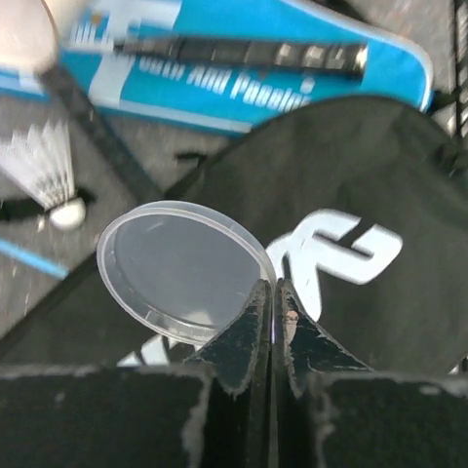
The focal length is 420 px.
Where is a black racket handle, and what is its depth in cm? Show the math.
Pixel: (331, 58)
Opposite edges: (114, 50), (365, 60)
Size in the image = √((365 − 114)² + (60 − 50)²) = 251 px
Real size ≈ 20.3 cm
Distance from the camera = focal length × real size / size in the image = 420 × 20.3 / 251 = 34.0 cm
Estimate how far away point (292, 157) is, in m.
0.321
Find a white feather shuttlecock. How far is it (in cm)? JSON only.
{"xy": [33, 158], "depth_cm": 31.5}
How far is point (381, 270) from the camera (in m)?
0.294
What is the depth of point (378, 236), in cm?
30.0
